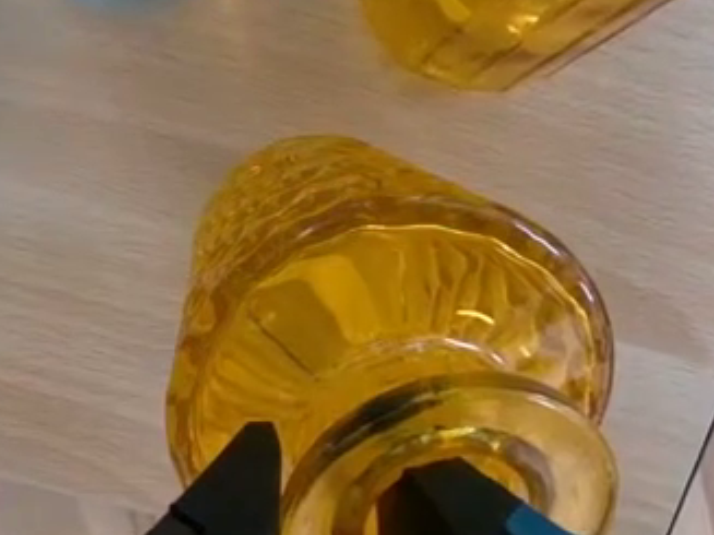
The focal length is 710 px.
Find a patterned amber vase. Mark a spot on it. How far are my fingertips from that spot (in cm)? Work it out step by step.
Where the fingertips would meet: pixel (327, 453), depth ≈ 10.9 cm
Patterned amber vase: pixel (387, 341), depth ≈ 10.6 cm
Forward = object depth − fingertip depth = 10.6 − 10.9 = -0.3 cm
Right of the fingertips ≈ 0.9 cm
Down from the fingertips ≈ -1.7 cm
Total distance = √(forward² + right² + down²) = √((-0.3)² + 0.9² + (-1.7)²) = 1.9 cm
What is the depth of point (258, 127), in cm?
19.1
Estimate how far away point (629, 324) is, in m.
0.20
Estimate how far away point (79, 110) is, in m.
0.19
